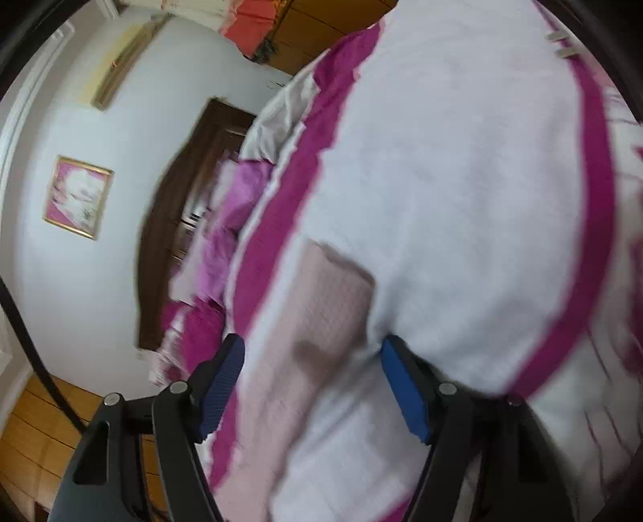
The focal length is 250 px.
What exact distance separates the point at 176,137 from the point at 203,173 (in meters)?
0.39

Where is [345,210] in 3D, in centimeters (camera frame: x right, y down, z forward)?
(2.0, -3.6, 13.4)

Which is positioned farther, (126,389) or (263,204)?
(126,389)

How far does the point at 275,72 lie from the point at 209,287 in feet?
6.06

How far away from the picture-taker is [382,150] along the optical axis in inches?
4.28

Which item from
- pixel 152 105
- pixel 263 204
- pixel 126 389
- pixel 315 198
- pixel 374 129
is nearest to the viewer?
pixel 374 129

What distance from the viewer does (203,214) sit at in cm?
154.8

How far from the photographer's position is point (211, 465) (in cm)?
42.2

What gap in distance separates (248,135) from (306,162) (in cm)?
26.1

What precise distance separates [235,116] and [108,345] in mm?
2298

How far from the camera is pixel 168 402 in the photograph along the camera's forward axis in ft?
0.21

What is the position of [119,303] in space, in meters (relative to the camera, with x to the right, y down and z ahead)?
(-1.617, 0.241, 1.621)

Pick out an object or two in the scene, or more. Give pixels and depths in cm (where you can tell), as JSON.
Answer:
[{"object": "dark wooden headboard", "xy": [181, 201], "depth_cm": 153.2}, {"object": "pink sweater", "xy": [322, 297]}]

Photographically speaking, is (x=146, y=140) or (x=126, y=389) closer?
(x=146, y=140)

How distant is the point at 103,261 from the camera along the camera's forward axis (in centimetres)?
147.8

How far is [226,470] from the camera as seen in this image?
311 mm

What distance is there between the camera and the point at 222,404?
8.2cm

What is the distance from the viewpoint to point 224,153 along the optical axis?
1.47 meters
